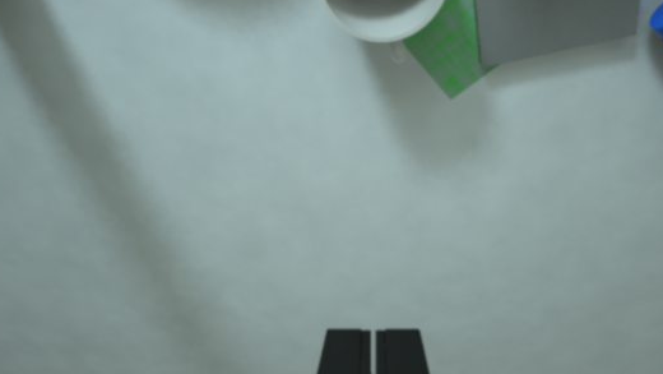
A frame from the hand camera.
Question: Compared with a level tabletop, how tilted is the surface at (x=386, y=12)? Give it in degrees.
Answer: 90

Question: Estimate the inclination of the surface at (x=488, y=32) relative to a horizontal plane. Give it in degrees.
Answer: 0

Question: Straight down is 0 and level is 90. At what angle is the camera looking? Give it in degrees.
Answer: 38

